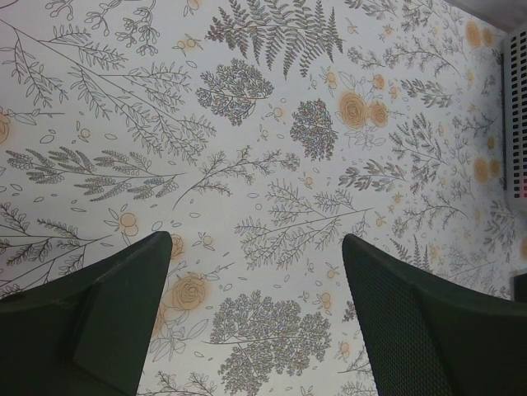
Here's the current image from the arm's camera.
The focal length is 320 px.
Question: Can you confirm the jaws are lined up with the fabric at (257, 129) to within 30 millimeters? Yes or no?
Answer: No

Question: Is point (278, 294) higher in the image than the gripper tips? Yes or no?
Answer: No

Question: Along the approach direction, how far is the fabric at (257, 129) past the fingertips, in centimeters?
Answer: 15.3 centimeters

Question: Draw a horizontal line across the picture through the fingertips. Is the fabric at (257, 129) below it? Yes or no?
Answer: No

